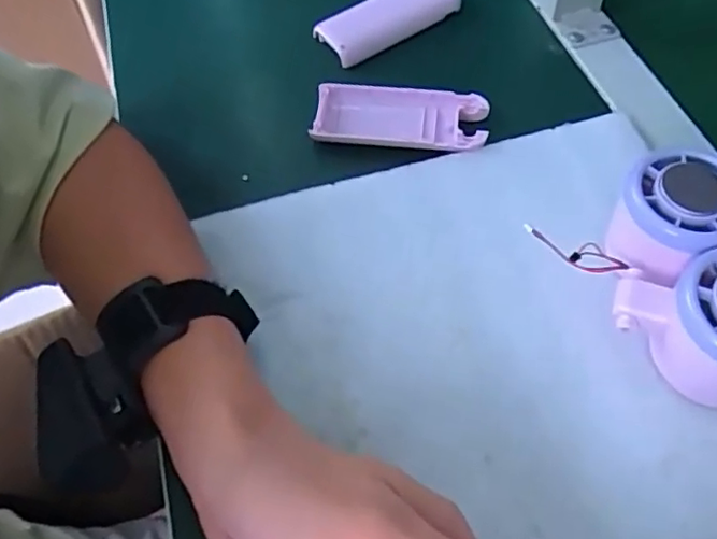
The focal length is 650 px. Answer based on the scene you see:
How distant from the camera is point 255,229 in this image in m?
0.358

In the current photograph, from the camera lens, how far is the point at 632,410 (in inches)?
11.52

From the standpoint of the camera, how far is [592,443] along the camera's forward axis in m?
0.288

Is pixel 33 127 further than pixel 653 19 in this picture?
No

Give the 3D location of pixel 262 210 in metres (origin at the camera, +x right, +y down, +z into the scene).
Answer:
(-0.052, -0.034, 0.364)

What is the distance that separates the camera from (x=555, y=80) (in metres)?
0.434

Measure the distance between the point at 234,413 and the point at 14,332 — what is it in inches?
10.64

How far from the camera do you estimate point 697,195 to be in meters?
0.286

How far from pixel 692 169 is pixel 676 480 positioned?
0.451ft

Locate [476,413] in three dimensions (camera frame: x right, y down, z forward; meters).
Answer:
(0.054, 0.064, 0.302)

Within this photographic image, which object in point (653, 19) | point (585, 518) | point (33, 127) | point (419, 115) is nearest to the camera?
point (585, 518)

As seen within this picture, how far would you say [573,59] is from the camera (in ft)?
1.400

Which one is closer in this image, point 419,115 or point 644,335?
point 644,335

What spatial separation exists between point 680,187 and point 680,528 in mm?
144

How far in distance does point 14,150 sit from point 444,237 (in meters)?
0.213

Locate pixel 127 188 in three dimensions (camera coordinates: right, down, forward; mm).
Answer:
(-110, -40, 316)

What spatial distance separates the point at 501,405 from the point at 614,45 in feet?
0.908

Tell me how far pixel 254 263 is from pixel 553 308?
15.4 centimetres

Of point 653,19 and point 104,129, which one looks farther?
point 653,19

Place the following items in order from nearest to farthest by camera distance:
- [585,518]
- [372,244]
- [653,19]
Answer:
[585,518] → [372,244] → [653,19]

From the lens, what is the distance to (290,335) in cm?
32.9

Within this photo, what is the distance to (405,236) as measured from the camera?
35.5 centimetres

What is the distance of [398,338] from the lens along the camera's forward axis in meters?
0.327
